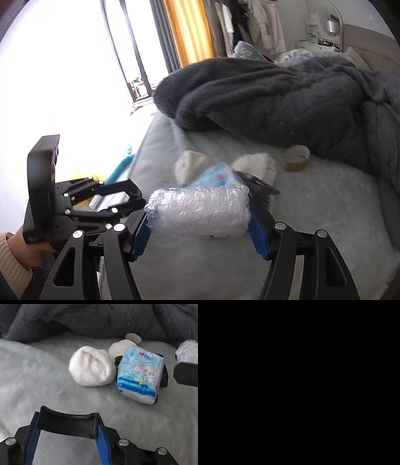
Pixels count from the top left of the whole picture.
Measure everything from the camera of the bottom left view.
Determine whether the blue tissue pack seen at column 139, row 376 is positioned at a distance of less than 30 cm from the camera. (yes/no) Yes.
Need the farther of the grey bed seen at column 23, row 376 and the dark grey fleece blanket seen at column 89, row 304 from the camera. The dark grey fleece blanket.
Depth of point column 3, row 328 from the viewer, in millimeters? 212 mm.
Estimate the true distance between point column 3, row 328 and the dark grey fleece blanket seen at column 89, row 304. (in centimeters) 18.6 cm.
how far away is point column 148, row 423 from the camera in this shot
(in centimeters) 16.5 cm.
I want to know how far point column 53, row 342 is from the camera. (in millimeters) 276 mm.
